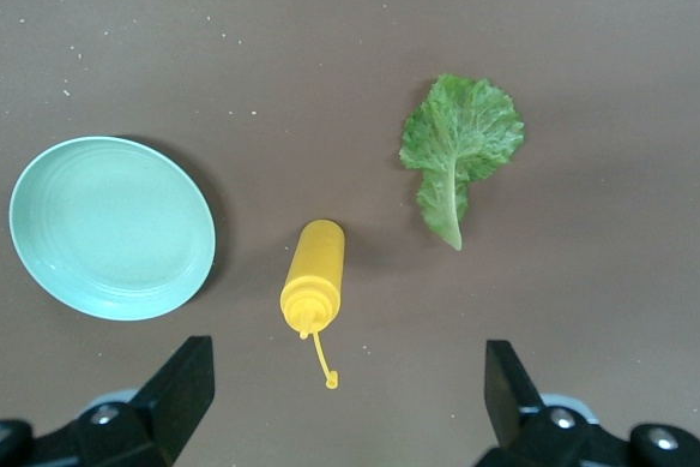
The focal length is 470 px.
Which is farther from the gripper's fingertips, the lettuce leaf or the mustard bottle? The lettuce leaf
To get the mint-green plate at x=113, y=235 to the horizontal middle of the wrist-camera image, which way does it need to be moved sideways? Right
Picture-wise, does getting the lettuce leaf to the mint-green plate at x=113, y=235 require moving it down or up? Down
